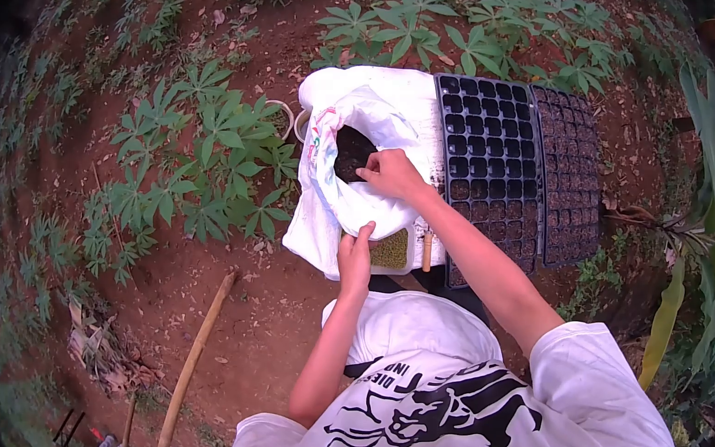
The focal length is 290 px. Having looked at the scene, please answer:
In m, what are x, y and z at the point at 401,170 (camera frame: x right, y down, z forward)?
(0.071, -0.087, 0.461)

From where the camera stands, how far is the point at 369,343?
17.48 inches

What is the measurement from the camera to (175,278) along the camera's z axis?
4.565 feet

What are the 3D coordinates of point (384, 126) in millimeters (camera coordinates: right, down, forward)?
(51, -193, 541)

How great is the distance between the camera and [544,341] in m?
0.230

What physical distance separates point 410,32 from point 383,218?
57.5 centimetres

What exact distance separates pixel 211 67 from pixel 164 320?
1.494 meters

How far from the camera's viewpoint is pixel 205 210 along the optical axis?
0.840 metres

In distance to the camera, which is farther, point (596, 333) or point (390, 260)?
point (390, 260)

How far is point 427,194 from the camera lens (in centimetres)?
43.5

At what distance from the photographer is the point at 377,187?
48.6cm

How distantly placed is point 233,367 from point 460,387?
1.648 metres

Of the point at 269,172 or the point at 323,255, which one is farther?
the point at 269,172

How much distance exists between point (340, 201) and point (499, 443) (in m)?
0.406

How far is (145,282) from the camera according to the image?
1.336 m

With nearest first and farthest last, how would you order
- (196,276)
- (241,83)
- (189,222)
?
(189,222), (241,83), (196,276)

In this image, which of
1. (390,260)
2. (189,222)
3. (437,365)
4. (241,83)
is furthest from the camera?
(241,83)

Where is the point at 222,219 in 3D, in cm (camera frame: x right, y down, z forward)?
(-49.8, -1.6, 96.4)

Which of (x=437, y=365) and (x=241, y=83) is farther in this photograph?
(x=241, y=83)

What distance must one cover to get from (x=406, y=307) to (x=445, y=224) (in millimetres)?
179

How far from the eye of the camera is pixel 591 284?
1040 millimetres

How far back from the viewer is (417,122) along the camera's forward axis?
64.2 centimetres

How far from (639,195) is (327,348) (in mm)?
2602
